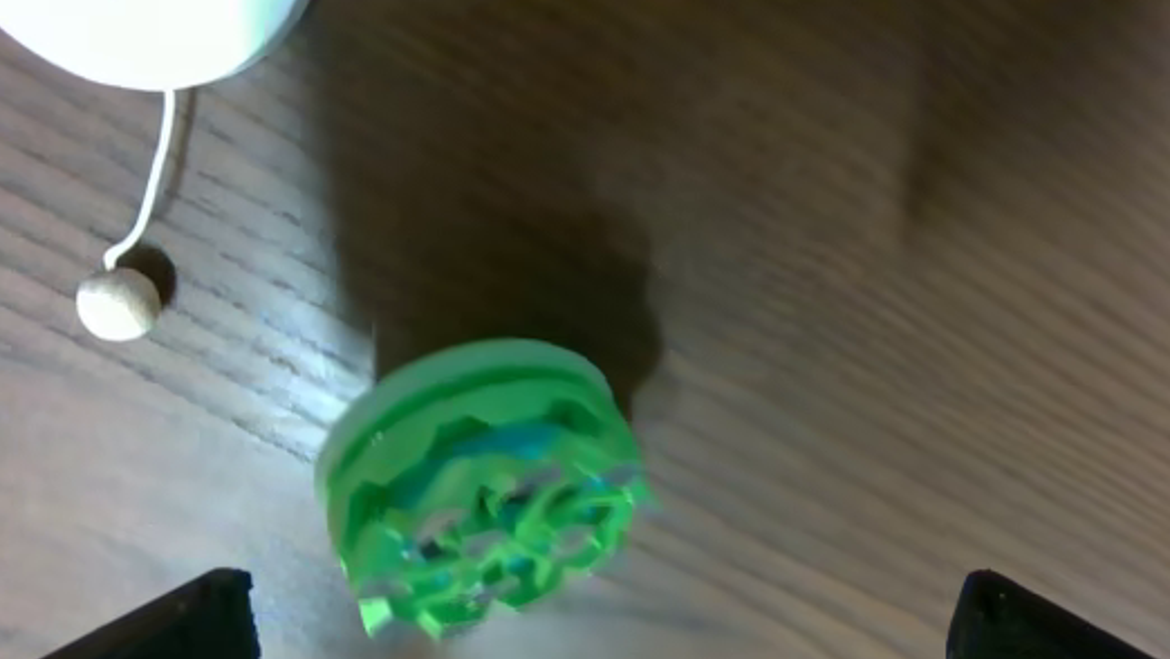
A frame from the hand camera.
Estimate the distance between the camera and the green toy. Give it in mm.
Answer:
Approximately 98 millimetres
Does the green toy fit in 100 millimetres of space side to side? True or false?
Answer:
True
